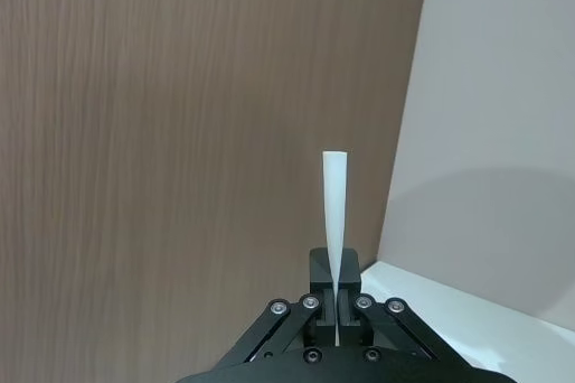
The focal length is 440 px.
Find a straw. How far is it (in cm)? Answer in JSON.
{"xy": [333, 221], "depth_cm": 16.0}
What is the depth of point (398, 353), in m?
0.140
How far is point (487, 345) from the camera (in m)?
0.613
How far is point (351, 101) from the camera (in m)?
0.589
